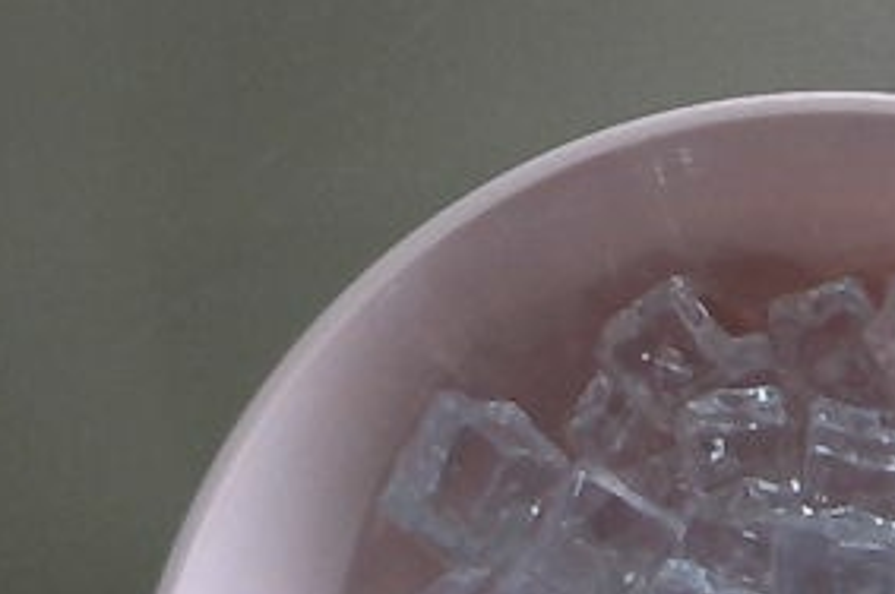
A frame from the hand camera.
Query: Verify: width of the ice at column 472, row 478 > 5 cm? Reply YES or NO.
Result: NO.
